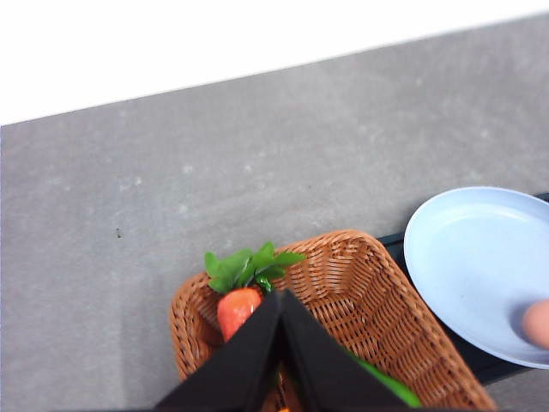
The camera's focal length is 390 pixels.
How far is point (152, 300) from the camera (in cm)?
40.0
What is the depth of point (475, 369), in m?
0.342
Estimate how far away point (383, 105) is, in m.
0.615
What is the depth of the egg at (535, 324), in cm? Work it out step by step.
Actual size ~ 3.7 cm
Opposite edges: (535, 303), (535, 344)
Size in the image = 344 - 303 = 41 px
Distance from the camera = focal length * actual size / size in the image = 390 * 3.7 / 41 = 35.2 cm
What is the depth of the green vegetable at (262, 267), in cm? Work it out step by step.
Actual size ~ 7.8 cm
Opposite edges: (209, 276), (297, 262)
Size in the image = sqrt((297 - 209)**2 + (276 - 262)**2) = 89 px
Distance from the camera = focal length * actual size / size in the image = 390 * 7.8 / 89 = 34.2 cm
